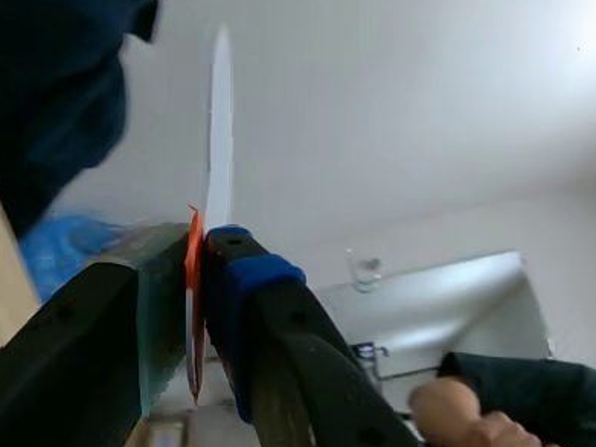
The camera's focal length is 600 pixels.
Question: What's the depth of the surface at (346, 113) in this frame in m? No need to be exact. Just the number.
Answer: 1.7

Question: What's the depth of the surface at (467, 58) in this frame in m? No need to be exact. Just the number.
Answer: 1.5

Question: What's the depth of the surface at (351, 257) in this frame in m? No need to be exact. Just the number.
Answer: 2.5

